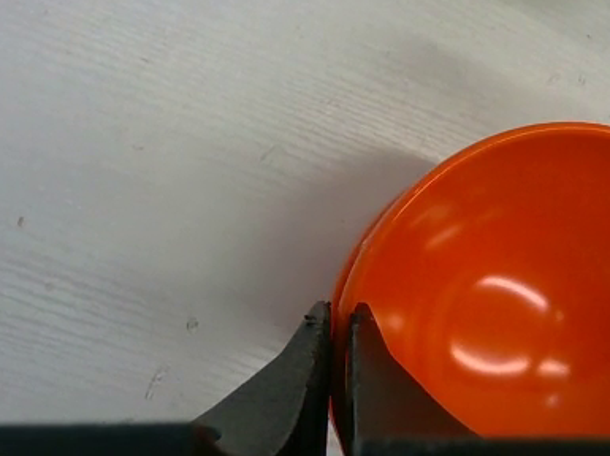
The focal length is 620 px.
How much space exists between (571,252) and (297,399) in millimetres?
113

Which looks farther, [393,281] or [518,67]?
[518,67]

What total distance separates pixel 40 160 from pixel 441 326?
5.19 inches

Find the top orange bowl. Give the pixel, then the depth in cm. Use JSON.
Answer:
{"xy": [568, 307], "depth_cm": 17.6}

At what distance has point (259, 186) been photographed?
208 millimetres

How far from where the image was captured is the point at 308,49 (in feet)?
0.681

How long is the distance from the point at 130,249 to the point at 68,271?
0.065 feet

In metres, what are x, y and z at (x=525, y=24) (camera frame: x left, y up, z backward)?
(-0.080, 0.074, -0.218)

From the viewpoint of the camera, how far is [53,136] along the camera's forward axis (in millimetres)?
198

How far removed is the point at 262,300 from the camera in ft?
0.691

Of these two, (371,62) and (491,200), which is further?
(371,62)

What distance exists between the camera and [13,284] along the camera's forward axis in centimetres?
20.0

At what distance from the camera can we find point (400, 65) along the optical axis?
21.2 centimetres

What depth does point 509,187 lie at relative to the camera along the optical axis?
0.159 m

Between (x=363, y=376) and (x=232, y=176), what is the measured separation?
0.404 ft

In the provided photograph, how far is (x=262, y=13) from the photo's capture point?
205 mm

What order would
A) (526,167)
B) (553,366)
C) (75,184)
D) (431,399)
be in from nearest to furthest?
(431,399)
(526,167)
(553,366)
(75,184)

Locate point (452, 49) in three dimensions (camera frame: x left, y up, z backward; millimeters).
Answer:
(-52, 63, -215)
